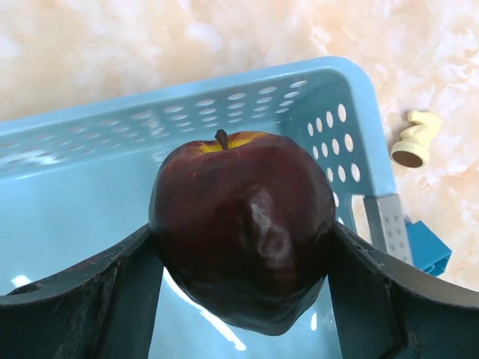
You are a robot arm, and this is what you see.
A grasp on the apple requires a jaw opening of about 0.068 metres.
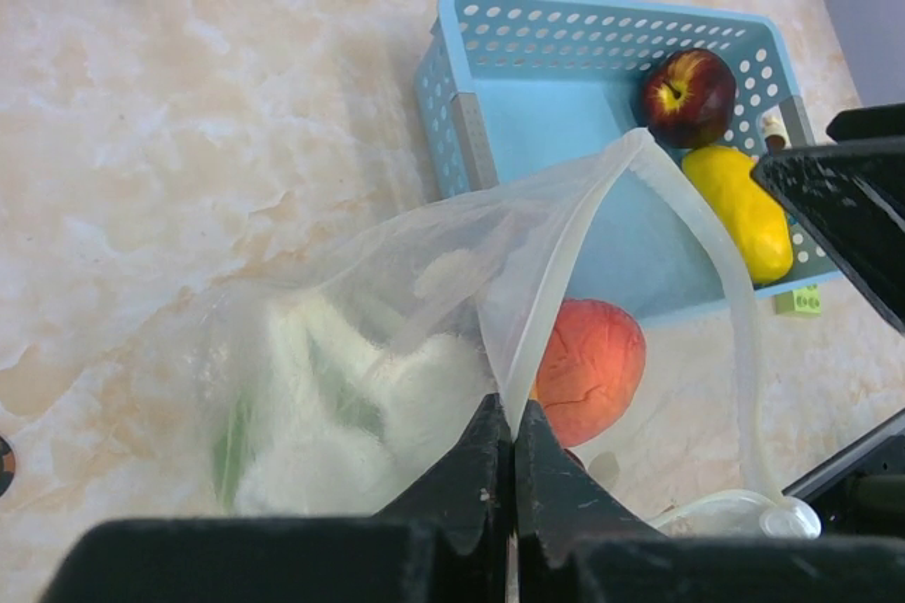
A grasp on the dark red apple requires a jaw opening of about 0.071 metres.
